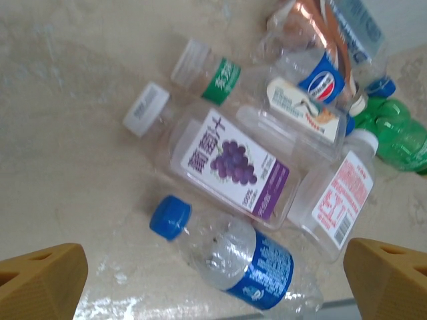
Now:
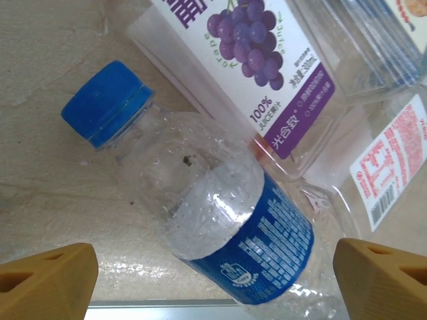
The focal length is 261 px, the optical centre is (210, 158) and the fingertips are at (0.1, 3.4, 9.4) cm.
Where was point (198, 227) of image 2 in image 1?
[226, 272]
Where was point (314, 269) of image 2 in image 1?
[296, 281]
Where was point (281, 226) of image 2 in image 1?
[270, 261]
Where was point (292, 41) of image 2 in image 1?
[256, 155]
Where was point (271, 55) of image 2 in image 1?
[246, 167]
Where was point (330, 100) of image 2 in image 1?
[288, 177]
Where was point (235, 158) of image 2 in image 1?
[238, 232]
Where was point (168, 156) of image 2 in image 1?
[205, 239]
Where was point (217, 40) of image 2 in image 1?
[217, 171]
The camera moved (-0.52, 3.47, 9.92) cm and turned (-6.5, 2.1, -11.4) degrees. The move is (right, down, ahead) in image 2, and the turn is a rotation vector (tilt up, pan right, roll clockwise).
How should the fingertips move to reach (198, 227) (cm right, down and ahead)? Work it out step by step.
In image 1: (226, 272)
Lens distortion: small, but the shift is too small to rely on once the turn is undone
Depth by eye ≈ 9.5 cm
Right of the camera = (x − centre x) × depth / focal length = (198 − 210) × 9.5 / 261 = -0.4 cm
Down from the camera = (y − centre y) × depth / focal length = (227 − 158) × 9.5 / 261 = 2.5 cm
Offset = (right, down, depth) − fingertips = (-0.4, 2.5, 9.5) − (0.1, 3.4, 9.4) = (-0.5, -0.9, 0.1) cm
If I closed now, would that point be between the fingertips? maybe
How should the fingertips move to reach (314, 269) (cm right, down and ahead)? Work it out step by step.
In image 1: (296, 281)
Lens distortion: small
Without the rotation = (296, 281) rotated by (6.5, -2.1, 11.4) degrees = (260, 258)
Parallax in x = 260 − 314 = -54 px
Pixels from centre = 260 − 210 = 50 px
Depth = (focal length × move right − pixels from centre × move ahead) / parallax = (261 × (-0.52) − 50 × 9.92) / (-54) = (-135.72 − 496) / (-54) = -631.72 / (-54) = 11.7 cm
Right of the camera = (x − centre x) × depth / focal length = (314 − 210) × 11.7 / 261 = 4.7 cm
Down from the camera = (y − centre y) × depth / focal length = (269 − 158) × 11.7 / 261 = 5.0 cm
Offset = (right, down, depth) − fingertips = (4.7, 5.0, 11.7) − (0.1, 3.4, 9.4) = (4.6, 1.6, 2.3) cm
If I closed now, would that point be between the fingertips? no
